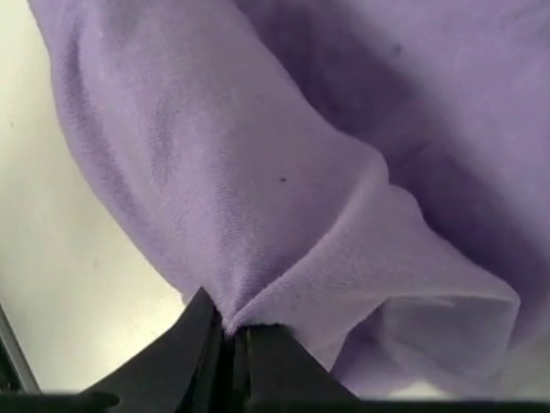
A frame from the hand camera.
the spot at (x=414, y=347) → the cloth at (x=280, y=117) length ... 0.105 meters
the cloth at (x=280, y=117) camera depth ... 0.146 meters
lens-to-spot at (x=272, y=16) distance ... 0.292 meters
distance from camera to the spot at (x=375, y=131) ... 0.252 meters
sensor-to-spot at (x=59, y=287) distance ... 0.534 meters
